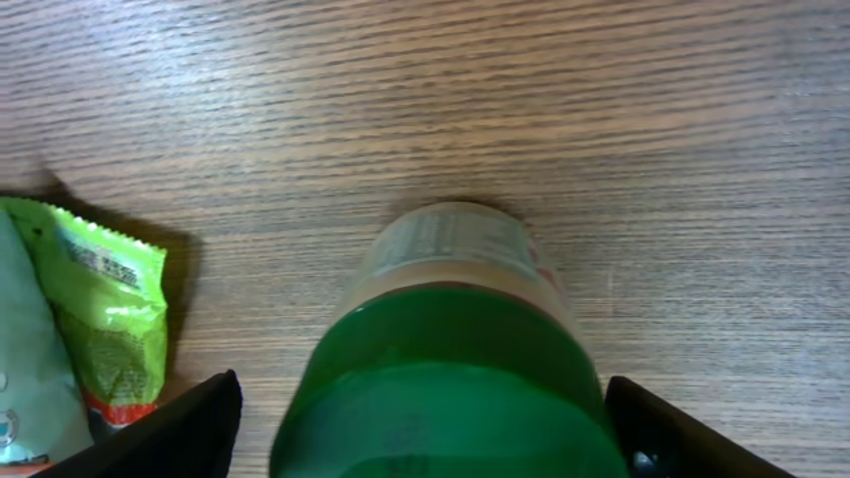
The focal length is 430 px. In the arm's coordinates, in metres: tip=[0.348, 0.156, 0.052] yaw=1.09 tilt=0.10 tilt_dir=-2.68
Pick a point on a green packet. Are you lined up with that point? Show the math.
Green packet: pixel (98, 267)
Going straight down, the gripper lands at: (436, 272)
Gap right in the image ≈ -0.123 m
Gap up in the image ≈ -0.001 m
Image right, in the arm's axes = (cos(yaw), sin(yaw)) = (cos(1.09), sin(1.09)) = (0.462, 0.887)
Image up, in the arm's axes = (-sin(yaw), cos(yaw)) = (-0.887, 0.462)
Move = gap right * image right + gap up * image up = -0.123 * (0.462, 0.887) + (-0.001) * (-0.887, 0.462) = (-0.056, -0.110) m
Goal = tip + move = (0.348, 0.156) + (-0.056, -0.110) = (0.292, 0.046) m
Distance to move = sqrt((-0.056)^2 + (-0.110)^2) = 0.123 m
Lined up (within 0.02 m)? 0.123 >= 0.02, so no
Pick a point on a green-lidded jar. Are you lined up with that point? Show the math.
Green-lidded jar: pixel (449, 392)
Going straight down, the gripper lands at: (436, 272)
Gap right in the image ≈ 0.007 m
Gap up in the image ≈ 0.022 m, ignoring height (the point only appears below the landing spot because of the viewpoint)
Image right, in the arm's axes = (cos(yaw), sin(yaw)) = (cos(1.09), sin(1.09)) = (0.462, 0.887)
Image up, in the arm's axes = (-sin(yaw), cos(yaw)) = (-0.887, 0.462)
Move = gap right * image right + gap up * image up = 0.007 * (0.462, 0.887) + 0.022 * (-0.887, 0.462) = (-0.016, 0.016) m
Goal = tip + move = (0.348, 0.156) + (-0.016, 0.016) = (0.332, 0.172) m
Distance to move = sqrt((-0.016)^2 + 0.016^2) = 0.023 m
Lined up (within 0.02 m)? 0.023 >= 0.02, so no
